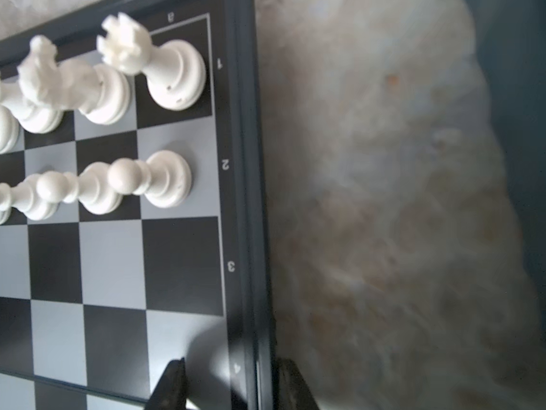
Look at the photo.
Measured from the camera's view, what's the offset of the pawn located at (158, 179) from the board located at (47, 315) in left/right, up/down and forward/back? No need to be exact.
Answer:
5 centimeters to the right, 5 centimeters up, 3 centimeters back
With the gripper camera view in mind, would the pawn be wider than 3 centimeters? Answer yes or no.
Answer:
No
